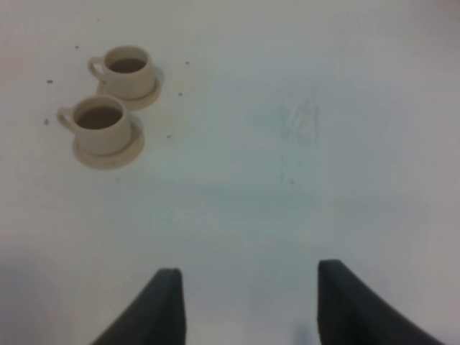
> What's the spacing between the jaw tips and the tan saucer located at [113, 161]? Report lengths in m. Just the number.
0.369
